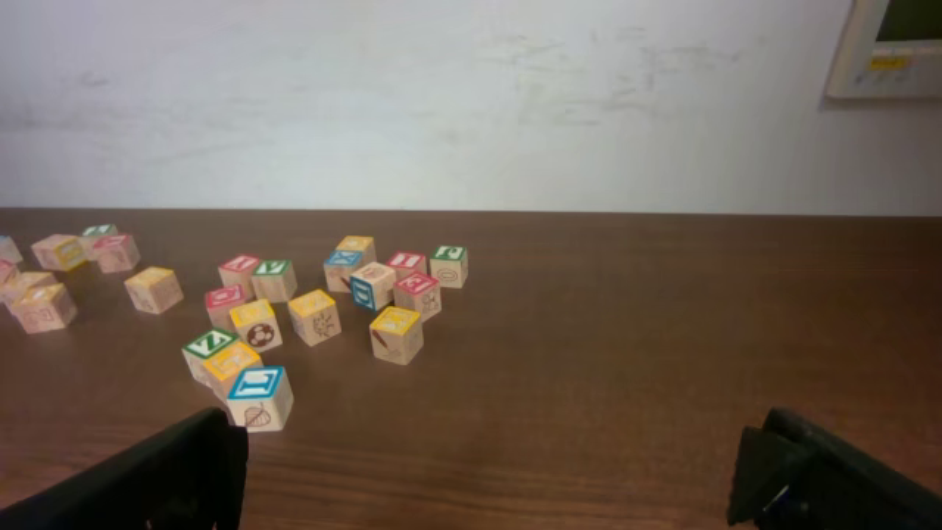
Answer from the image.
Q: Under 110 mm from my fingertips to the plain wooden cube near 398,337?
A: Nope.
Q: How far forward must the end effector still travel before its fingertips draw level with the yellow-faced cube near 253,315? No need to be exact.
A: Approx. 258 mm.
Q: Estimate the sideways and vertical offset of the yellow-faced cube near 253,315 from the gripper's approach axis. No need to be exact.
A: It's 173 mm left and 125 mm down.
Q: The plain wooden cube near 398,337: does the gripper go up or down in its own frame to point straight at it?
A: It's down.
